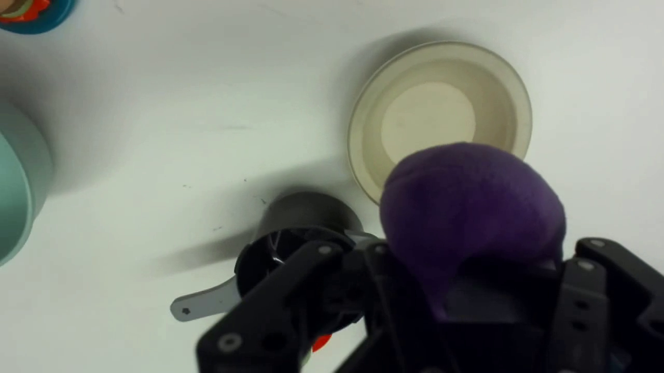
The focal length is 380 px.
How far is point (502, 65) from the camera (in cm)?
30.1
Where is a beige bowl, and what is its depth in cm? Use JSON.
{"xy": [443, 96], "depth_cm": 34.5}
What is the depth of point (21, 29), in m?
0.302
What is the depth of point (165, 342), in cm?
45.1
